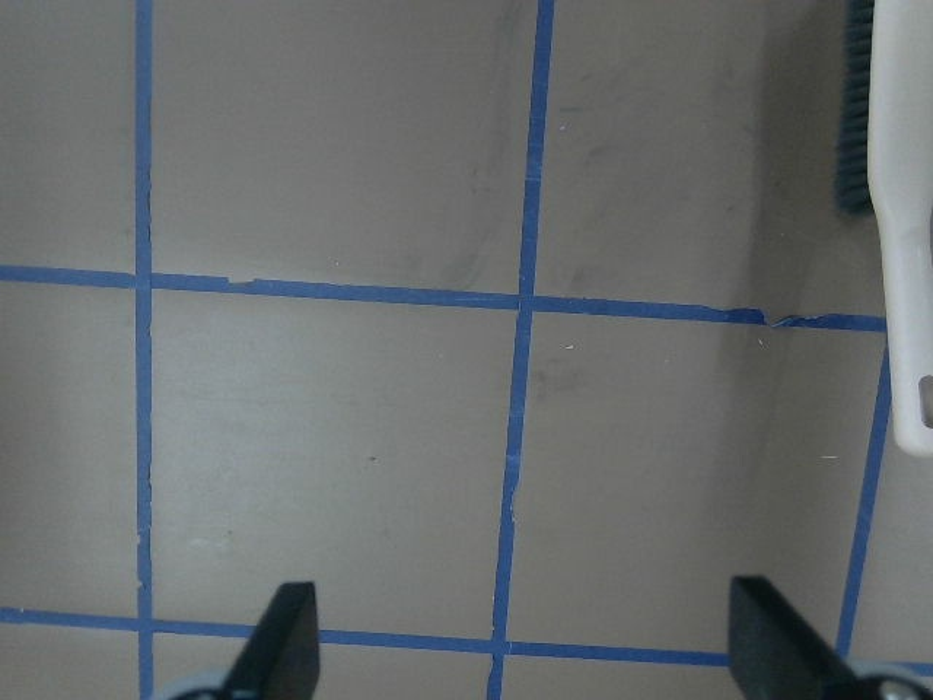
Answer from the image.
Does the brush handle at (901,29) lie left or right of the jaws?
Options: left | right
right

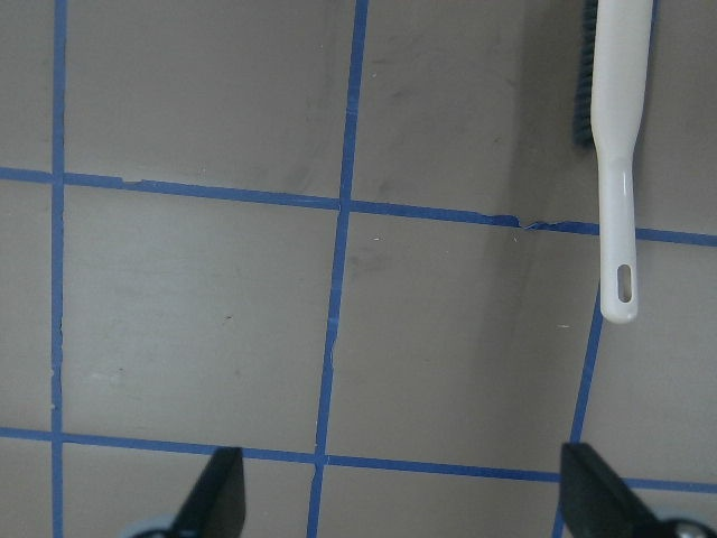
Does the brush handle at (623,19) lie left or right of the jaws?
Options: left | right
right

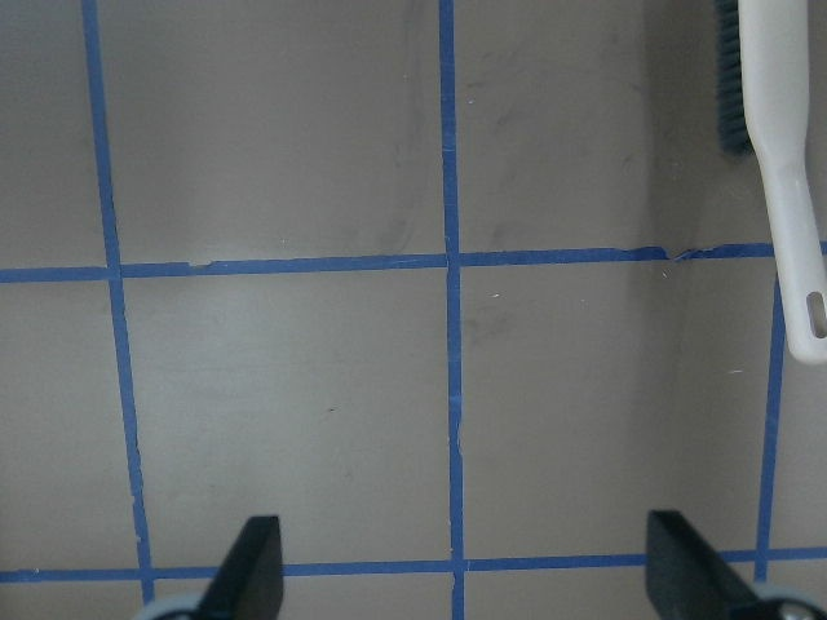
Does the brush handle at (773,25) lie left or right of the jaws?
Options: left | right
right

